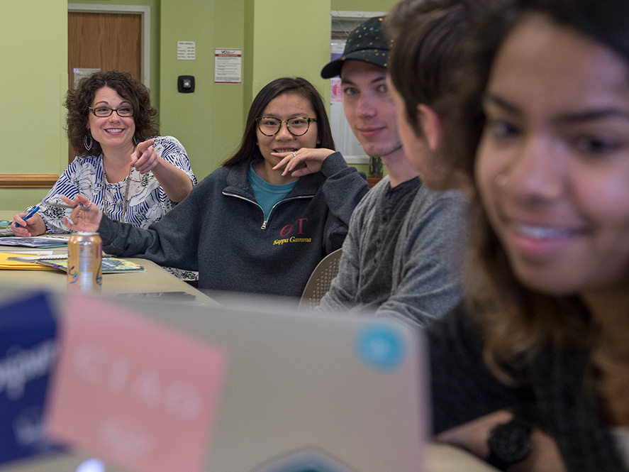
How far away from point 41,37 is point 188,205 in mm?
1968

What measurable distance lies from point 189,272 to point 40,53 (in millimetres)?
1927

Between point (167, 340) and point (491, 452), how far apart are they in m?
0.49

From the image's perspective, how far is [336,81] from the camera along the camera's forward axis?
577 centimetres

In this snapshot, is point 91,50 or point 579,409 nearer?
point 579,409

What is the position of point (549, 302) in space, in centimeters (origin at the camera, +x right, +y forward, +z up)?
(23, 62, -6)

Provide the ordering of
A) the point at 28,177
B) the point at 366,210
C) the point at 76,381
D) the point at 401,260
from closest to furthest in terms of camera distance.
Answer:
the point at 76,381
the point at 401,260
the point at 366,210
the point at 28,177

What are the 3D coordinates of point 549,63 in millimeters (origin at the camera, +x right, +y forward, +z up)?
(173, 475, 127)

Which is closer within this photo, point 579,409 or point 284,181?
point 579,409

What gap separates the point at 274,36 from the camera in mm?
4504

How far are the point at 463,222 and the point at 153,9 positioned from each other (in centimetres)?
517

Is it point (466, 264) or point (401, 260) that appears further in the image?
point (401, 260)

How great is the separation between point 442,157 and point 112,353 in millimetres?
470

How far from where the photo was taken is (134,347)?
39 cm

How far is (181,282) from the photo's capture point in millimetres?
1663

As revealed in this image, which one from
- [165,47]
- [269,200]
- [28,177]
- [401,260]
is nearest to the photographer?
[401,260]

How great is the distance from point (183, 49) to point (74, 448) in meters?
5.39

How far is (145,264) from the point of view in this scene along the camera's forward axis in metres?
1.96

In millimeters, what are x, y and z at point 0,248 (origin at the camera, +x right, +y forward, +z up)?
(-993, 2041, -38)

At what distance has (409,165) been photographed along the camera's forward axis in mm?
1283

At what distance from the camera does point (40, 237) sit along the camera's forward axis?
229 centimetres

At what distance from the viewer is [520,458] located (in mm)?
729

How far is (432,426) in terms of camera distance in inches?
27.8
